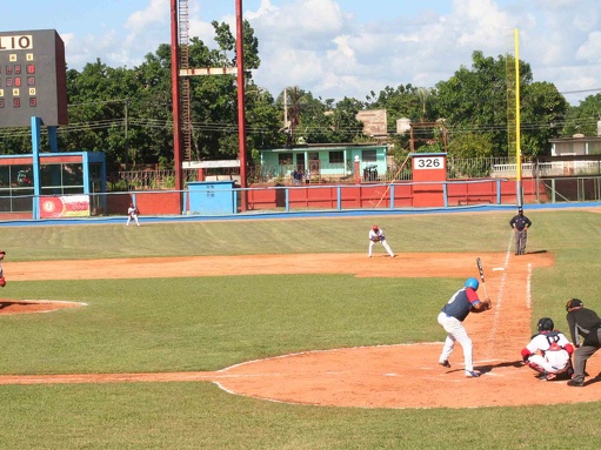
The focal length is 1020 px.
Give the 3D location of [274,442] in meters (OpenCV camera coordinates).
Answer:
(-0.33, 2.76, 12.88)

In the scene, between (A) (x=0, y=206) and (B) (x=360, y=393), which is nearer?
(B) (x=360, y=393)

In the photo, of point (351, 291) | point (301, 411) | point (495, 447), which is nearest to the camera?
point (495, 447)

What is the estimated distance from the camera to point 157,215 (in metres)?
66.3

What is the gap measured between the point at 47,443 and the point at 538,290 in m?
19.9

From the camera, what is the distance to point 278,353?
21129 millimetres

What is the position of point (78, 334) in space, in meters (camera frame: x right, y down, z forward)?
(-5.29, 2.61, 23.95)

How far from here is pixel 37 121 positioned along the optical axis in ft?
206

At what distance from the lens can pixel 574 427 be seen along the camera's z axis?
13.1 metres

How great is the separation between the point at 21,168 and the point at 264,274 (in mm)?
34954

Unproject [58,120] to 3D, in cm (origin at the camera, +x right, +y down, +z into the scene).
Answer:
(-1537, -665, 6379)

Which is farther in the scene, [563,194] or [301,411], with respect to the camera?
[563,194]

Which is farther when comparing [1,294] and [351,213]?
[351,213]

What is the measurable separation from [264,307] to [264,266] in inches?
508

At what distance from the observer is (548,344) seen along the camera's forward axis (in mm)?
17047

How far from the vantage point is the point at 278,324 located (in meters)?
24.9

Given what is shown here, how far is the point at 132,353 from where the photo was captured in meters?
21.3

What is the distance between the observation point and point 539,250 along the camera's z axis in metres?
42.1

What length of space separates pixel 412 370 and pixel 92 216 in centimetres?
4884

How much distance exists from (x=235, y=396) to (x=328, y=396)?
150 centimetres

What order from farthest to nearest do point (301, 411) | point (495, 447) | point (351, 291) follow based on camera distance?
point (351, 291), point (301, 411), point (495, 447)

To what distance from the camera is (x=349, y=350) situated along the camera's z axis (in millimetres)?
21190

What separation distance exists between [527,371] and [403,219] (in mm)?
41090
